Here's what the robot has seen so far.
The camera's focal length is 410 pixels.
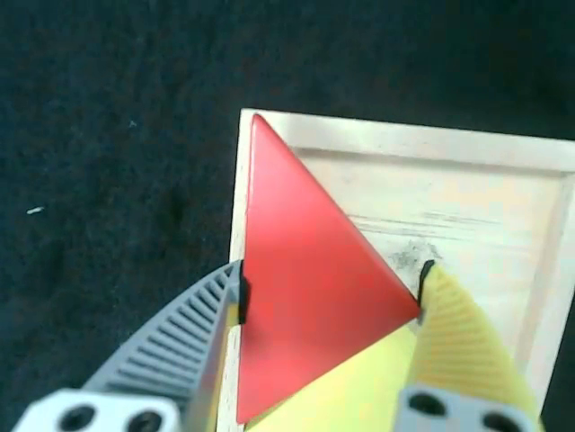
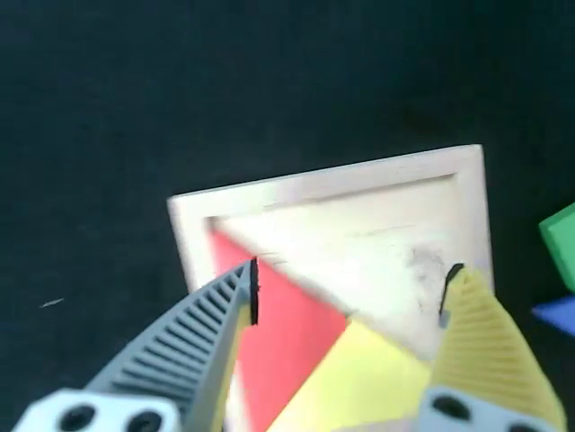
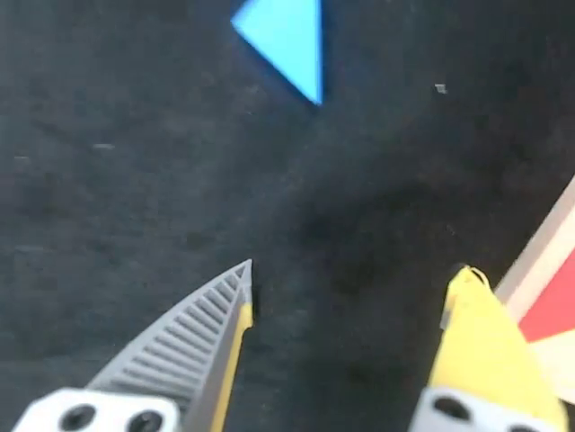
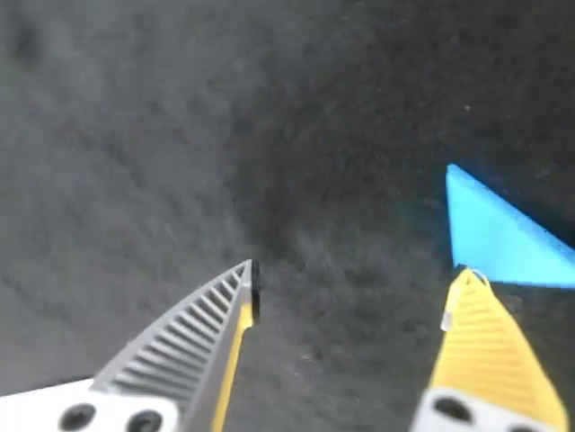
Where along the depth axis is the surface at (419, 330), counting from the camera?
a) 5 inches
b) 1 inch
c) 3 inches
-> a)
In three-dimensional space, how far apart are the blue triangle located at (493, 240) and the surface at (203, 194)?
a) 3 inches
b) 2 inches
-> a)
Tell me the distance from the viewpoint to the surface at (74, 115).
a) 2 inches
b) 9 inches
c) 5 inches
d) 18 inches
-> c)
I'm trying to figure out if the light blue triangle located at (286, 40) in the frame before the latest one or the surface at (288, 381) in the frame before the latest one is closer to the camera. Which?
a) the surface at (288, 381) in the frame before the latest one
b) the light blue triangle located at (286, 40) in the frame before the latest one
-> b)
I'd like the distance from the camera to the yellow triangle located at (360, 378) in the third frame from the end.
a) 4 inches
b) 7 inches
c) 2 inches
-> b)
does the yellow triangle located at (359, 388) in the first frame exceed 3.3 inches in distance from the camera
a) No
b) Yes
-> b)
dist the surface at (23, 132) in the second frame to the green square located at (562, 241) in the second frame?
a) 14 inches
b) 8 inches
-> b)
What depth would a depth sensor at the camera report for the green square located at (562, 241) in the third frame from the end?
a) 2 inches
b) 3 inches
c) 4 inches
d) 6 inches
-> d)
